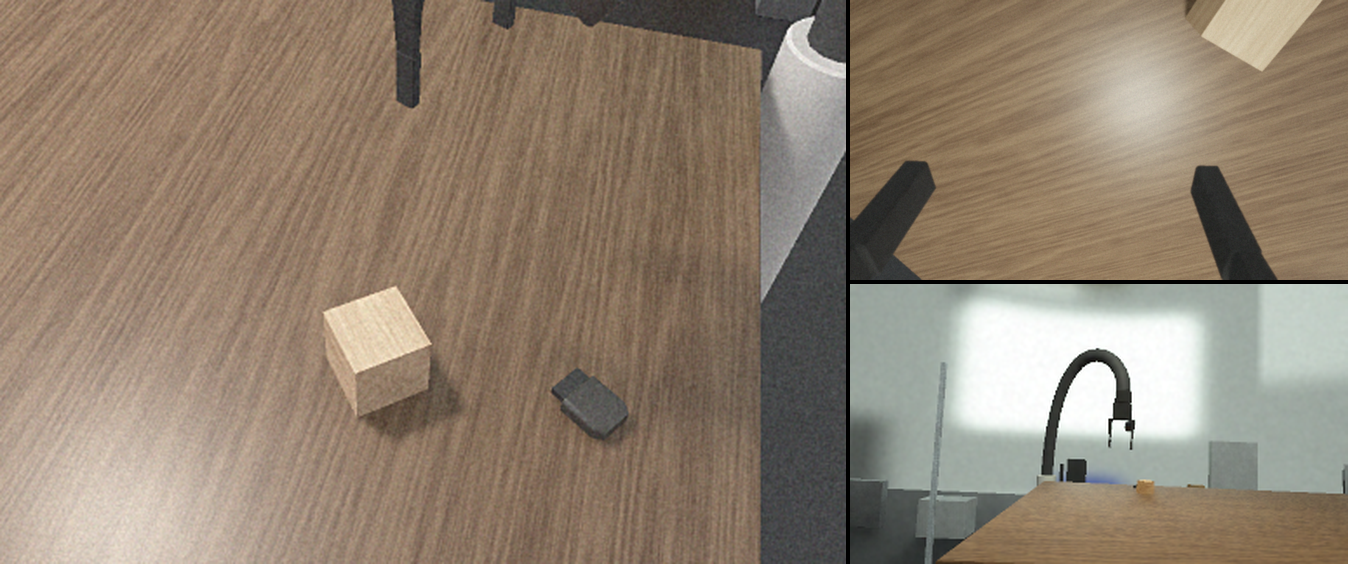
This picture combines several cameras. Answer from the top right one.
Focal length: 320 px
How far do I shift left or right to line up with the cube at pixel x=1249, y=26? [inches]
right by 3.9 inches
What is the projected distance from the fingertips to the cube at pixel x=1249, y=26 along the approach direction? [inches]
4.5 inches
